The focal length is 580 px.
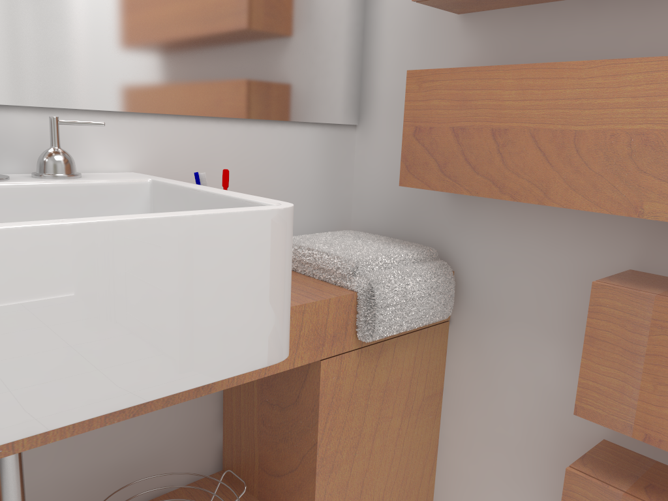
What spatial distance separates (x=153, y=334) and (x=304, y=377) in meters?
0.56

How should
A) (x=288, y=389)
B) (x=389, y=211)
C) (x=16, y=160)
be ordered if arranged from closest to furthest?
1. (x=16, y=160)
2. (x=288, y=389)
3. (x=389, y=211)

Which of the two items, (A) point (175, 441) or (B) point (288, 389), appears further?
(A) point (175, 441)

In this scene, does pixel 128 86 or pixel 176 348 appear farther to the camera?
pixel 128 86

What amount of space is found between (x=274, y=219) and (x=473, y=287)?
73cm

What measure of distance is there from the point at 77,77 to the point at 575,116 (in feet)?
2.91

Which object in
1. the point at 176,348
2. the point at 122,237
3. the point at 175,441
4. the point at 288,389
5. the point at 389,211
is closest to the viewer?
the point at 122,237

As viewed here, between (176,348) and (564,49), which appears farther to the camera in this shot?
(564,49)

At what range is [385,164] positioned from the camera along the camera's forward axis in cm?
151

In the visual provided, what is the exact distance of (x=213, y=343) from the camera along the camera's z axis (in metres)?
0.72

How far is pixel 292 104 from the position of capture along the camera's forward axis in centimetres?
141

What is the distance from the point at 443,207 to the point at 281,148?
418 millimetres

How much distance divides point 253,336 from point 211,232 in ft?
0.52

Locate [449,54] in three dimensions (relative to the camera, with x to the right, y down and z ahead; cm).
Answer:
(27, -45, 133)

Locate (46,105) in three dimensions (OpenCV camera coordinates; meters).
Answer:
(-0.52, -0.26, 1.04)

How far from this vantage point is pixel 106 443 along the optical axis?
1.24m

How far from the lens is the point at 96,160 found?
3.68 ft

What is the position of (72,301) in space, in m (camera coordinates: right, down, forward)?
(-0.27, 0.05, 0.60)

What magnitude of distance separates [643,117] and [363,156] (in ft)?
2.58

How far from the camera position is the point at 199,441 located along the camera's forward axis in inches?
55.5

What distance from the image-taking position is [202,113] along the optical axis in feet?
4.09

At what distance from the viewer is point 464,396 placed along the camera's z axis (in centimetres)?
140

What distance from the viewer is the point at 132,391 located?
66 cm
